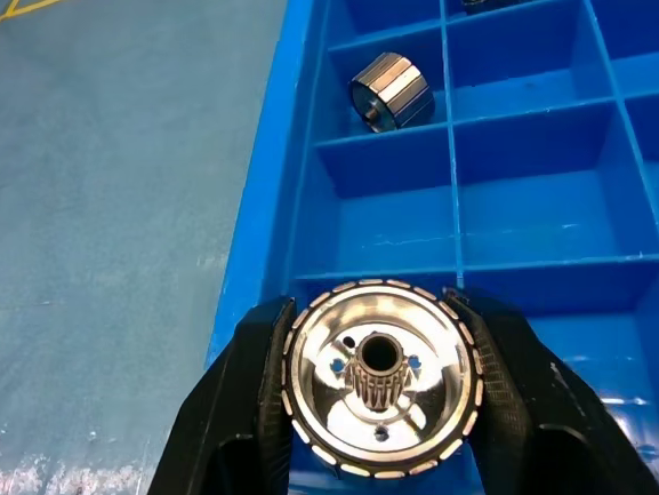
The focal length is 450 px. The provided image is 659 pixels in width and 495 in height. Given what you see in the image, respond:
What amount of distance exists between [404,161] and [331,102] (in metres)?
0.042

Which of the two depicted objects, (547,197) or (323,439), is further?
(547,197)

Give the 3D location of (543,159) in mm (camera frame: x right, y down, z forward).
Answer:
(75, -31, 157)

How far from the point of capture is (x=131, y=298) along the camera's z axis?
0.211 meters

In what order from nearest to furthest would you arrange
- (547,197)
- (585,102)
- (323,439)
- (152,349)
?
(323,439)
(585,102)
(547,197)
(152,349)

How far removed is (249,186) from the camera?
13.7cm

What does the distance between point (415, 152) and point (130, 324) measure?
0.145 m

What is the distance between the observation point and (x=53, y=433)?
0.619 feet

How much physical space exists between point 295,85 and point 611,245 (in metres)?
0.117

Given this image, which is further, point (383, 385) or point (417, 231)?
point (417, 231)

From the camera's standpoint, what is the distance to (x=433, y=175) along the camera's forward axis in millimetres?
169

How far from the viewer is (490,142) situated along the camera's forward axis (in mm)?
152

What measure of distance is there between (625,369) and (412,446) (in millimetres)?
92

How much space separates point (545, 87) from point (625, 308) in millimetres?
97

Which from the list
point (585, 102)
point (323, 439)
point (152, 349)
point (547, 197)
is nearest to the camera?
point (323, 439)

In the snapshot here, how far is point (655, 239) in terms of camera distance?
0.114 meters

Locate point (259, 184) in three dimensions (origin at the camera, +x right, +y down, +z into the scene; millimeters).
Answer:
(-21, -19, 136)

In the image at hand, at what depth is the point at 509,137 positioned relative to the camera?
15.0 centimetres

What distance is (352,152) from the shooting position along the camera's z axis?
0.163m

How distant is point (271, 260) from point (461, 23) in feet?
0.399

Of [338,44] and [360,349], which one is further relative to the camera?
[338,44]

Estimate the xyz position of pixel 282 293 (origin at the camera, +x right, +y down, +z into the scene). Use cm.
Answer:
(-1.3, 1.3, 12.8)

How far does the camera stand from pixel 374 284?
0.090 m
